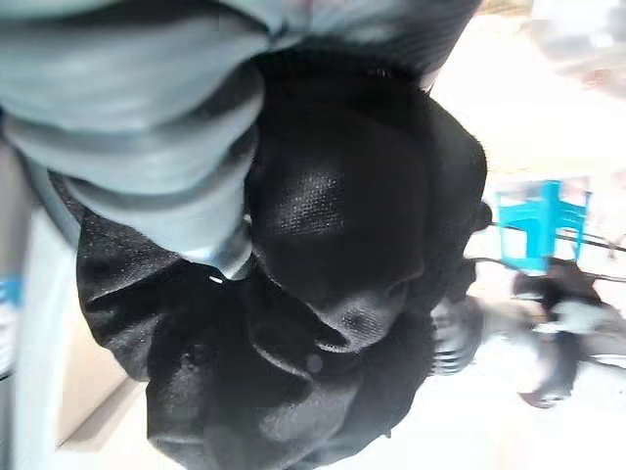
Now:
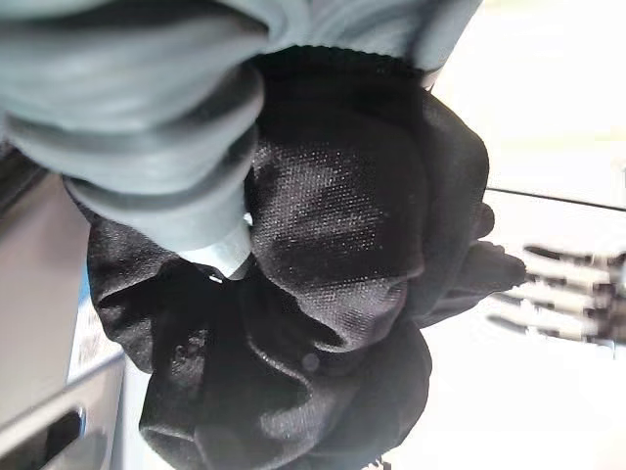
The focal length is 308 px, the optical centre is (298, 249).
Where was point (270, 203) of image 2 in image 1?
moved
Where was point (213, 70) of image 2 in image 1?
on the gripper
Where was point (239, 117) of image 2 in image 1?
on the gripper
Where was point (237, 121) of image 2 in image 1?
on the gripper
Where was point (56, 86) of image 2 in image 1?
on the gripper
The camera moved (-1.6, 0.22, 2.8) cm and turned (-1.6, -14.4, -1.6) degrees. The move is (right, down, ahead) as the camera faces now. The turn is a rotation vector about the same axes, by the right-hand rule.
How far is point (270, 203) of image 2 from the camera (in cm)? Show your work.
In image 1: it moved, so can't triangulate
Depth ≈ 7.7 cm
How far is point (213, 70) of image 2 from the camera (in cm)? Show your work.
In image 1: it moves with the camera, so can't triangulate
Depth ≈ 5.3 cm
